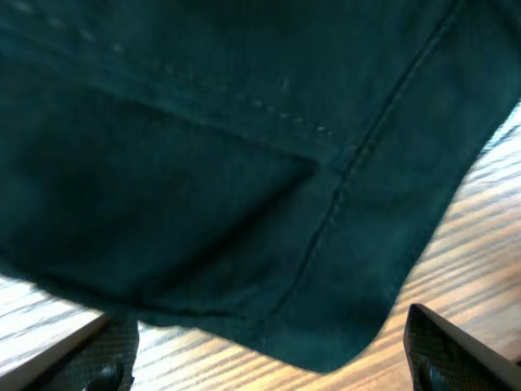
Input: Need to know: does aligning with the dark fabric at 202,153 require a leftward move of the jaws?
Output: Yes
Input: To line the tool tip up with the dark fabric at 202,153, do you move up or down in the image?
Output: Up
